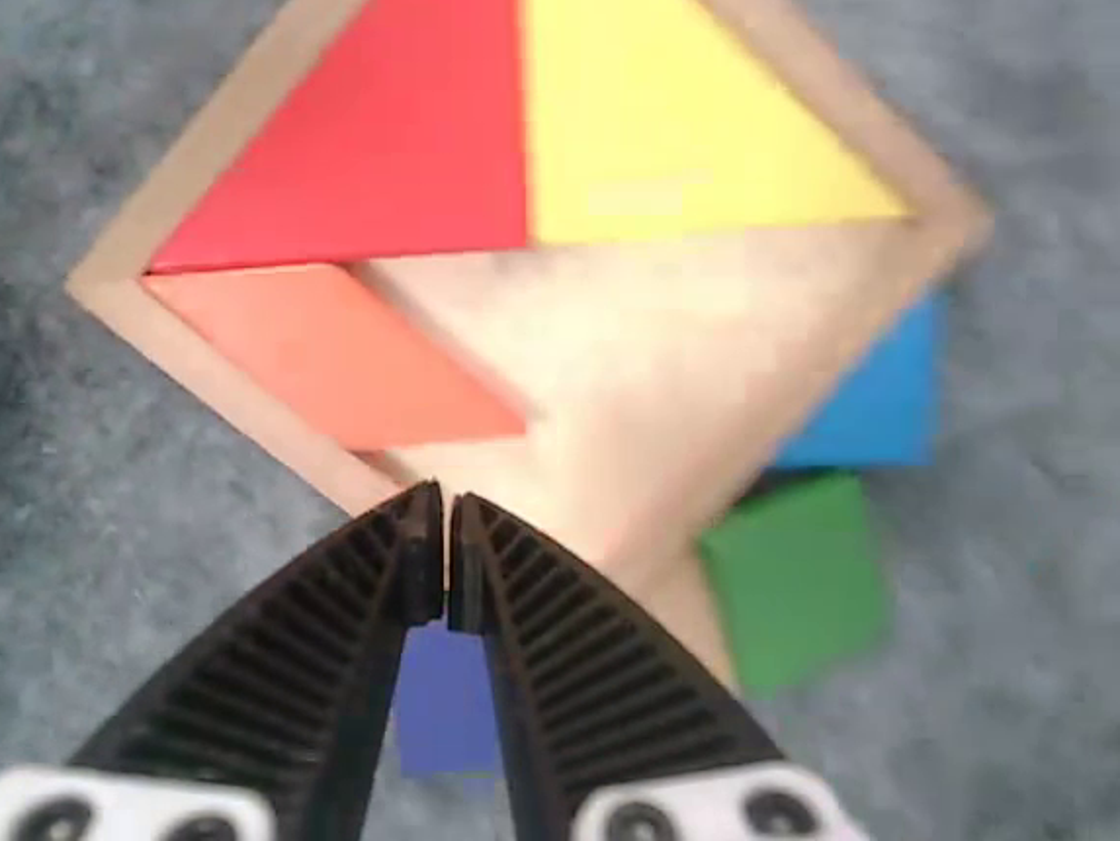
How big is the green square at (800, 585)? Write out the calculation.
Real span ≈ 3.9 cm
Endpoints: (772, 492), (825, 668)
Apparent span = √((825 - 772)² + (668 - 492)²) = 184 px
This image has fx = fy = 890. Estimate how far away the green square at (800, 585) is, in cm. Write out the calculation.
Depth = focal length · real span / apparent span = 890 · 3.9 / 184 = 18.9 cm
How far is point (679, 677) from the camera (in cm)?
9.1
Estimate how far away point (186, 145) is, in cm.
16.5
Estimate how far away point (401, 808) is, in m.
0.199
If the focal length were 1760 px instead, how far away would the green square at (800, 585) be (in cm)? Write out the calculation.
Depth = focal length · real span / apparent span = 1760 · 3.9 / 184 = 37.3 cm
